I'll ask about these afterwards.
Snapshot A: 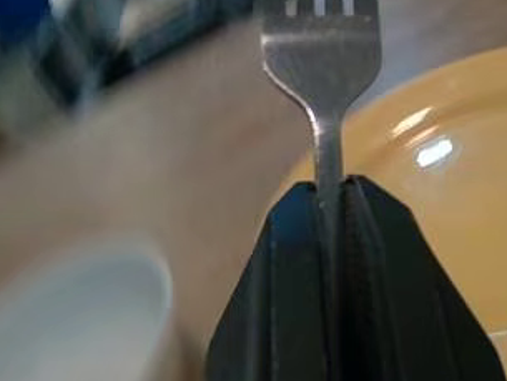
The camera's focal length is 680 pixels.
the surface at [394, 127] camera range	35.2 cm.
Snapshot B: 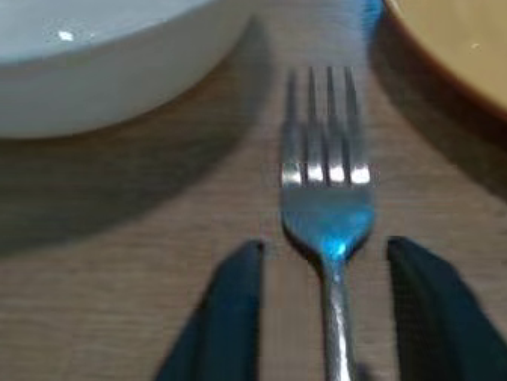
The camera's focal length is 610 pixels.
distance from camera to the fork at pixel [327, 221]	14.2 cm.
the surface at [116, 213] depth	15.7 cm.
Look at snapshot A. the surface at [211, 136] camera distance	51.9 cm.
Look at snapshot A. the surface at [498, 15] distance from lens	43.2 cm.
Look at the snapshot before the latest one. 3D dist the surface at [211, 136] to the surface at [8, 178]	33.9 cm.
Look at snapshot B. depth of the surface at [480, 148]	16.4 cm.
